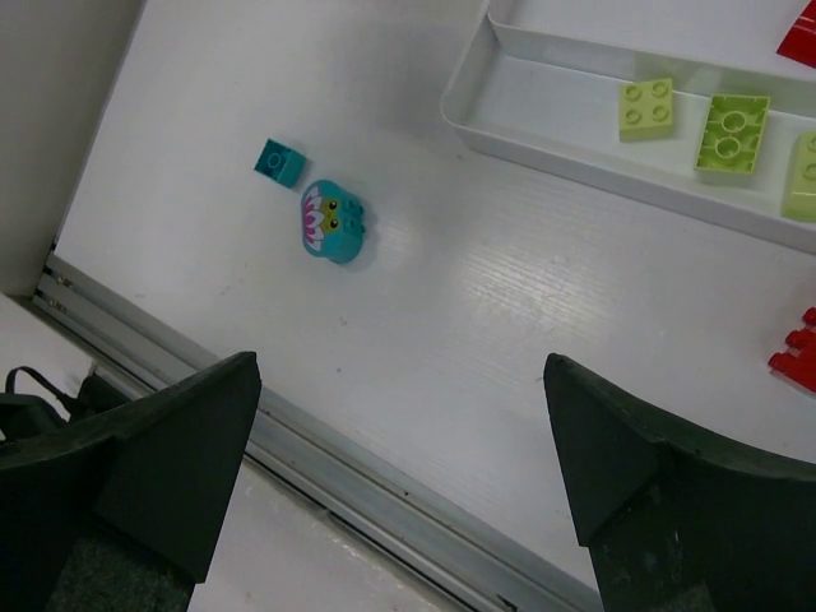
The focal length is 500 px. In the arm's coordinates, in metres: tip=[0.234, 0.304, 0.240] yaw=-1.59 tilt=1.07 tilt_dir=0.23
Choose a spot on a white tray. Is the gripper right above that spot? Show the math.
White tray: pixel (531, 96)
Spot straight below the gripper: (542, 374)
Gap right in the image ≈ 0.000 m
Gap up in the image ≈ 0.203 m
Image right, in the arm's axes = (cos(yaw), sin(yaw)) = (cos(-1.59), sin(-1.59)) = (-0.019, -1.000)
Image up, in the arm's axes = (-sin(yaw), cos(yaw)) = (1.000, -0.019)
Move = gap right × image right + gap up × image up = 0.000 × (-0.019, -1.000) + 0.203 × (1.000, -0.019) = (0.203, -0.004) m
New position = tip + move = (0.234, 0.304) + (0.203, -0.004) = (0.437, 0.300) m
Length of the move = √(0.203² + (-0.004)²) = 0.203 m
Lined up (within 0.02 m)? 0.203 ≥ 0.02, so no
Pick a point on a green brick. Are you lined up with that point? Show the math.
Green brick: pixel (647, 102)
Spot straight below the gripper: (542, 374)
Gap right in the image ≈ 0.078 m
Gap up in the image ≈ 0.172 m
Image right, in the arm's axes = (cos(yaw), sin(yaw)) = (cos(-1.59), sin(-1.59)) = (-0.019, -1.000)
Image up, in the arm's axes = (-sin(yaw), cos(yaw)) = (1.000, -0.019)
Move = gap right × image right + gap up × image up = 0.078 × (-0.019, -1.000) + 0.172 × (1.000, -0.019) = (0.171, -0.081) m
New position = tip + move = (0.234, 0.304) + (0.171, -0.081) = (0.405, 0.223) m
Length of the move = √(0.171² + (-0.081)²) = 0.189 m
Lined up (within 0.02 m)? 0.189 ≥ 0.02, so no
